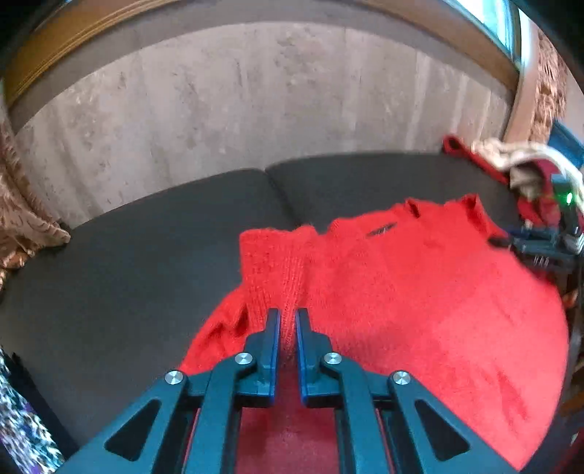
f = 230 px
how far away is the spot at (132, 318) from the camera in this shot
roughly 180 millimeters

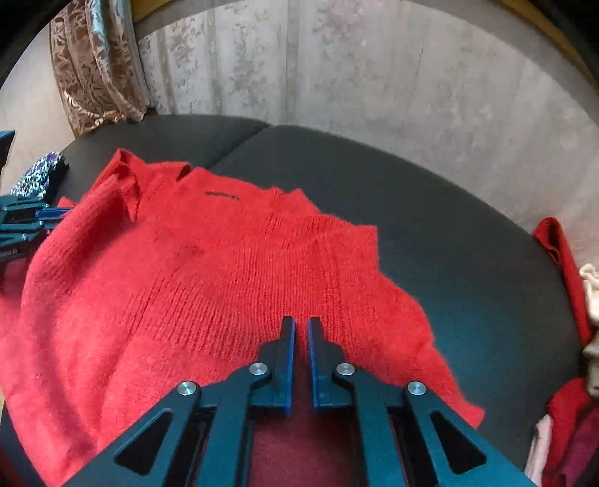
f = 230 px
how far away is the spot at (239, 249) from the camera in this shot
roughly 166 millimeters

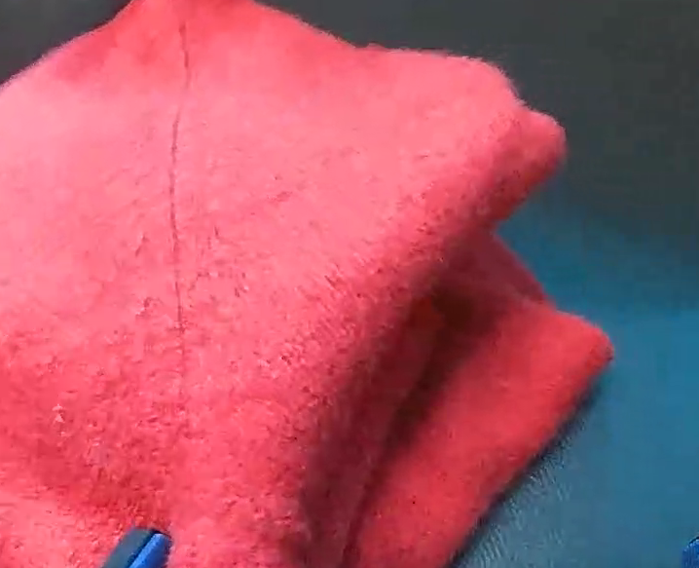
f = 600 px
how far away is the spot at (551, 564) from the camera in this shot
roughly 130 millimeters

